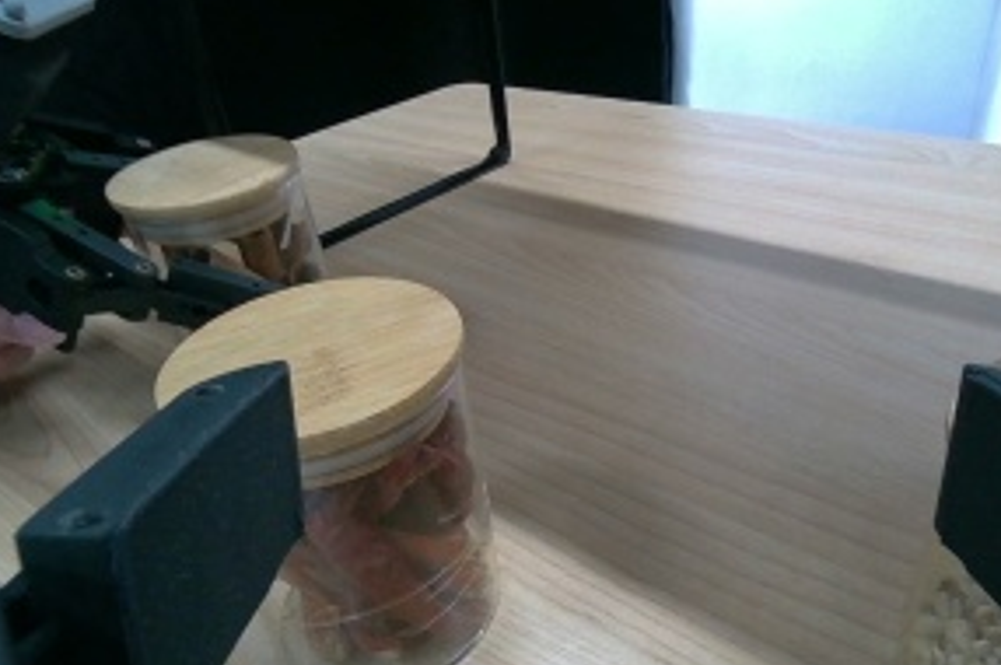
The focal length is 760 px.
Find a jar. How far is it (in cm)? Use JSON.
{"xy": [390, 572], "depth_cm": 17.3}
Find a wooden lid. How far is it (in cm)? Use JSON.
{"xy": [365, 334], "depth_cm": 17.3}
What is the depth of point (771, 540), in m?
0.223
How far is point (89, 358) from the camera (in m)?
0.346
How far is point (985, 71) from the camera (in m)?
1.593
